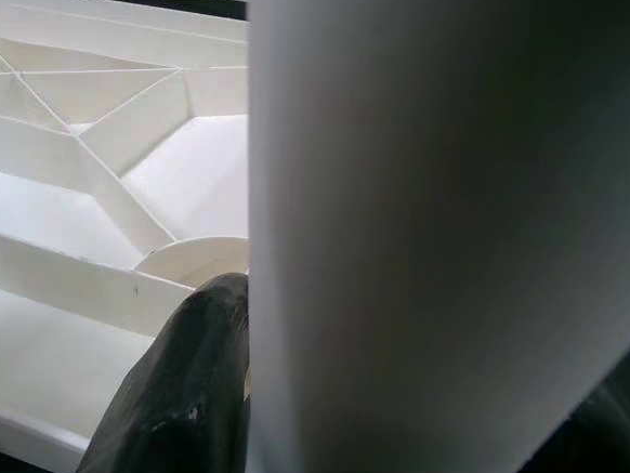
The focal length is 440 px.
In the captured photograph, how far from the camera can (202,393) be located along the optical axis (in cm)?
5.8

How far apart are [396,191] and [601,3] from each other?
2.5cm

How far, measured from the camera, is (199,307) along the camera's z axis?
0.070 m

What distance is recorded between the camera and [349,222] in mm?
53

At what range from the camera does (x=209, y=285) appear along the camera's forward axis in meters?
0.078

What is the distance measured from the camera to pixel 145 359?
6.5 cm

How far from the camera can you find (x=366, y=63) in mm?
48

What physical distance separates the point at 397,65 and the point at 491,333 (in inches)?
1.37

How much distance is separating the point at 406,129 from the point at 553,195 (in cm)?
1.8

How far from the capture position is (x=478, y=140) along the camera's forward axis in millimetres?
46

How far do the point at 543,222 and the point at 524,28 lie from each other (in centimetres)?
2.1

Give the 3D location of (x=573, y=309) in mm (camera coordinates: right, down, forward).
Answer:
(33, 9, 57)

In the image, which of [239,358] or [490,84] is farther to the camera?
[239,358]

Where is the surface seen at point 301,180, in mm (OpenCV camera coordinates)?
(-2, -7, 52)

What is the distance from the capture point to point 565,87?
4.4 cm

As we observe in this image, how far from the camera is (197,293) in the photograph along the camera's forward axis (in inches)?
2.95

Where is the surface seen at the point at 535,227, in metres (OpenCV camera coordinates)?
(0.025, -0.001, 0.050)
